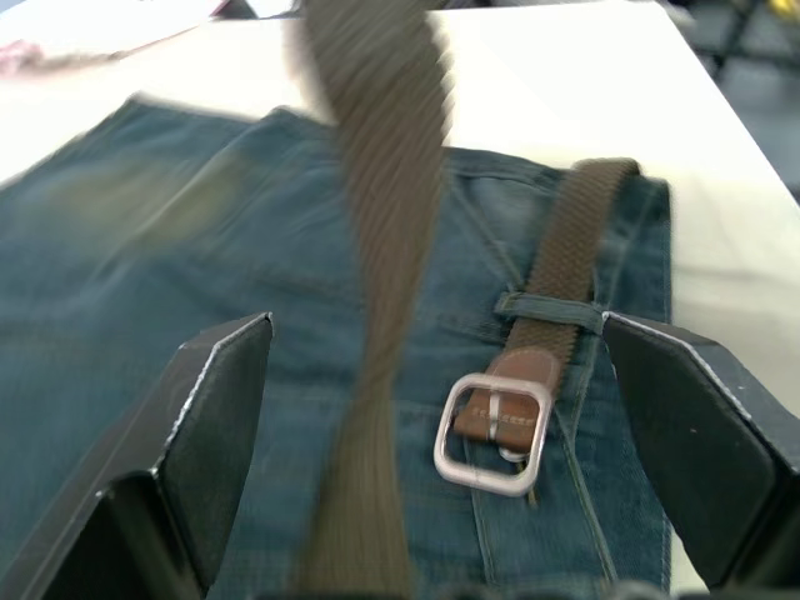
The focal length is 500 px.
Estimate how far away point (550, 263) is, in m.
0.26
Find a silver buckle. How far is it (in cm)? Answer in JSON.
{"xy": [463, 474], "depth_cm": 18.5}
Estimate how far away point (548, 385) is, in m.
0.20
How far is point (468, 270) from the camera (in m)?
0.27
